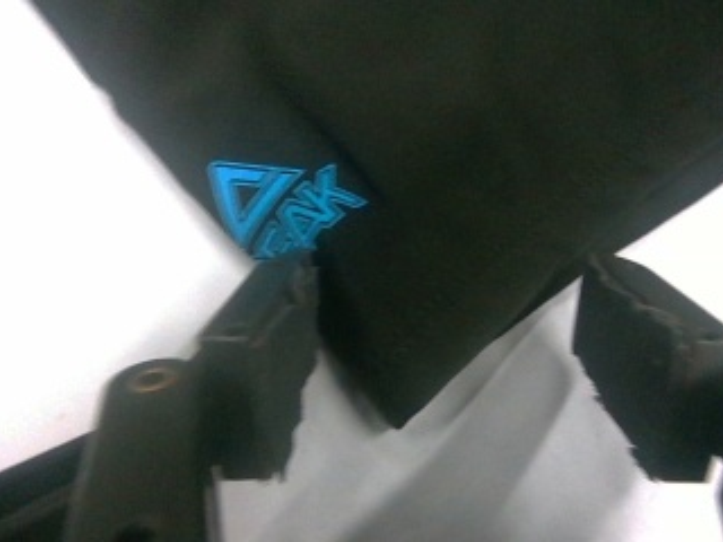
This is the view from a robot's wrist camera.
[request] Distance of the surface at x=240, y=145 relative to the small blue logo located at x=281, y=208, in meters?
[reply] approx. 0.020 m
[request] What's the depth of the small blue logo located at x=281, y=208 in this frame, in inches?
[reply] approx. 4.2 in
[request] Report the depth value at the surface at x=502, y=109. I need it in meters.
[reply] approx. 0.122 m
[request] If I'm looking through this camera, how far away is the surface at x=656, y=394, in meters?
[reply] approx. 0.068 m
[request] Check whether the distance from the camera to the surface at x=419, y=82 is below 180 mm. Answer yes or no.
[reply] yes
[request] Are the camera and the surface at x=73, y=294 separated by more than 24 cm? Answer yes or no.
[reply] no
